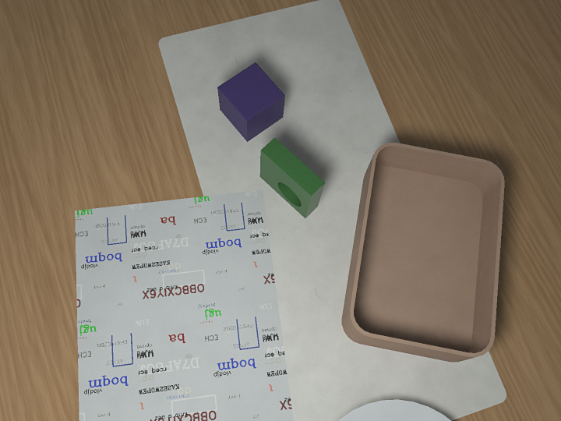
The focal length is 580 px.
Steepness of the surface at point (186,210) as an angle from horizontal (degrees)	0
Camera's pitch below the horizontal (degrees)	70
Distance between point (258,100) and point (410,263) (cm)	24.4
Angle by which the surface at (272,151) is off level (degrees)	0
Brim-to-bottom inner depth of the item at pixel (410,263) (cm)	5.3
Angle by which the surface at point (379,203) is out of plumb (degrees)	90
